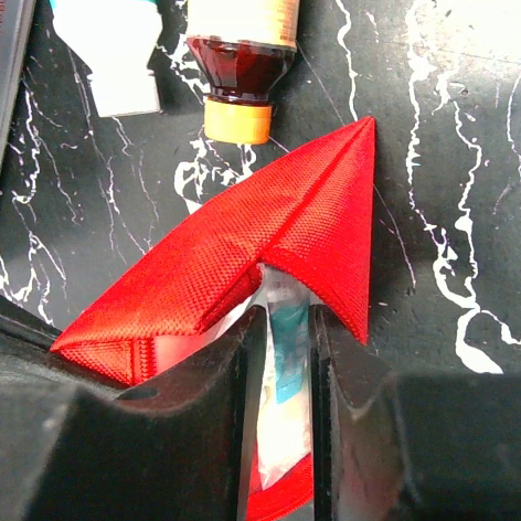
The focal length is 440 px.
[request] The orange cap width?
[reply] Around 16 mm
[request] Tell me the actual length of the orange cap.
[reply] Around 28 mm
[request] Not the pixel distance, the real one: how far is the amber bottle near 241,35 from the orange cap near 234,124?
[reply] Around 34 mm
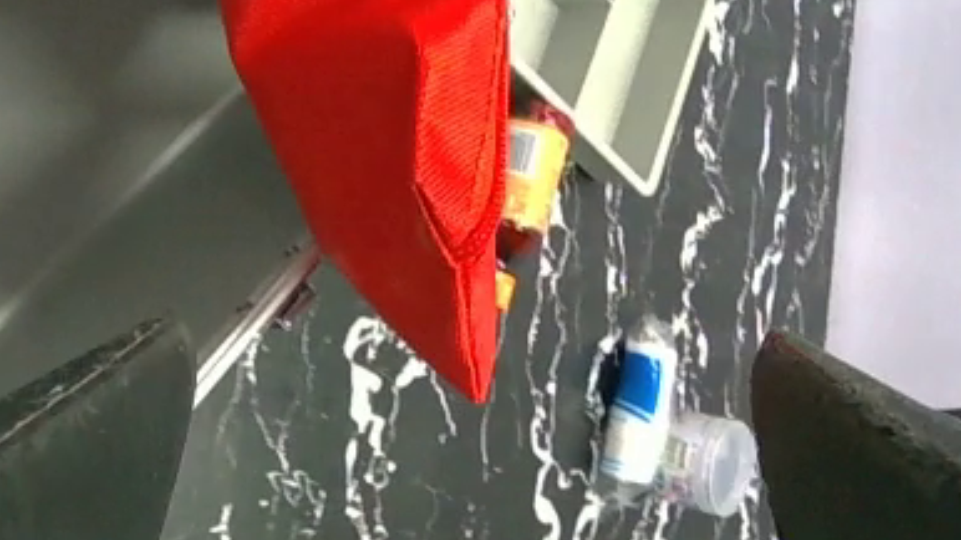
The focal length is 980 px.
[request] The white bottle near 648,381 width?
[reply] Around 35 mm
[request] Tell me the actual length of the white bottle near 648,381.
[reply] Around 111 mm
